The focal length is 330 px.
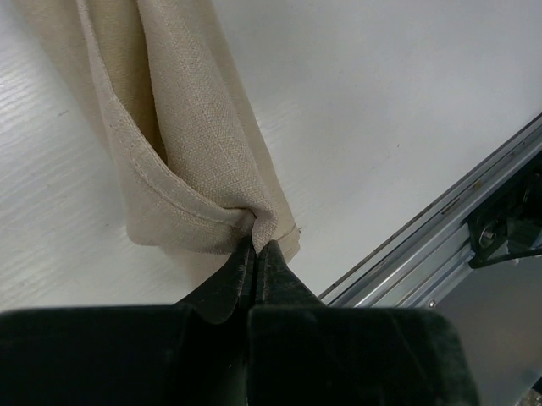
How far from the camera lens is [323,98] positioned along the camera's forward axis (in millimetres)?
231

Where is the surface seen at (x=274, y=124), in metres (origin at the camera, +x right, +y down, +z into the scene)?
(0.001, -0.055, 0.218)

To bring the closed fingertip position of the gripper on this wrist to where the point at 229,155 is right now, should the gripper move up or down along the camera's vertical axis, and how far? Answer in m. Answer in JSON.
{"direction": "up", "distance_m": 0.041}

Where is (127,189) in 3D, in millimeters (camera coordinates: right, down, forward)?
(-71, -9, 161)

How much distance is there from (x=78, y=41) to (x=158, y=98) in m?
0.04

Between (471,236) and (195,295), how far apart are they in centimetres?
38.0

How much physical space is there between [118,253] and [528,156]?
43.9 cm

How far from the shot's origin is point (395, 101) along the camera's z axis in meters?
0.26

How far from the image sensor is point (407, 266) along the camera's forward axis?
0.33 meters

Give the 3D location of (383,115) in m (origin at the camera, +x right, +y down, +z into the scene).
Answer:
(0.087, -0.073, 0.261)

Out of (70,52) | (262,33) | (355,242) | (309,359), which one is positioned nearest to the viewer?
(309,359)

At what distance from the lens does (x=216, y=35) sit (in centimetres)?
17.7

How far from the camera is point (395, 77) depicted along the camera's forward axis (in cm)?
25.6

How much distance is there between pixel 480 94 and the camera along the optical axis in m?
0.31

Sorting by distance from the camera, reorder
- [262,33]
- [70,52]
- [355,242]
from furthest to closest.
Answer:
1. [355,242]
2. [262,33]
3. [70,52]

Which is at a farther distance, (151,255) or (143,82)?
(151,255)

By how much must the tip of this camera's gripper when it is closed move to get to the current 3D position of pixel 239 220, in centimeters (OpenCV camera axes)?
(-1.0, -1.0, 0.4)

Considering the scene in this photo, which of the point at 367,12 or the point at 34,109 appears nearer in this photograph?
the point at 34,109

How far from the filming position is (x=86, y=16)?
0.14 m

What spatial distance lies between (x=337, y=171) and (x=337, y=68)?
0.07 meters

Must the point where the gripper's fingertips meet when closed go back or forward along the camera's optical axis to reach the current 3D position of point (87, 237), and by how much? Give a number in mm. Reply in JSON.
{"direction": "forward", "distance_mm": 35}

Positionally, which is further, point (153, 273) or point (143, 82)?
point (153, 273)

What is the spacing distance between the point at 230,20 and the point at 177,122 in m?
0.07

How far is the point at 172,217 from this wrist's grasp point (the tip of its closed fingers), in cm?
4.4

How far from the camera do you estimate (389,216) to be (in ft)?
0.98

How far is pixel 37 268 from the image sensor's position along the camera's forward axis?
17.7 centimetres

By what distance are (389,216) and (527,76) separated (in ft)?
0.71
